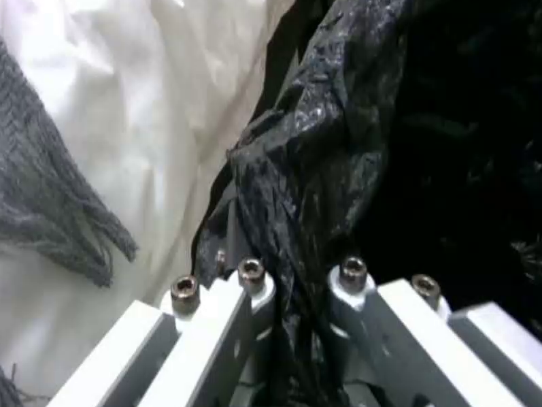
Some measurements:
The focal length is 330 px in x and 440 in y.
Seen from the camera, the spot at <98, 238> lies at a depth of 8.8 inches.
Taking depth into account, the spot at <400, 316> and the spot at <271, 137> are 2.4 inches apart.
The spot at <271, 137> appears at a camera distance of 4.6 inches.
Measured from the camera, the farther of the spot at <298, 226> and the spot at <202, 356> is the spot at <298, 226>.
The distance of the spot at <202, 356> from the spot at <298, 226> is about 1.9 inches.
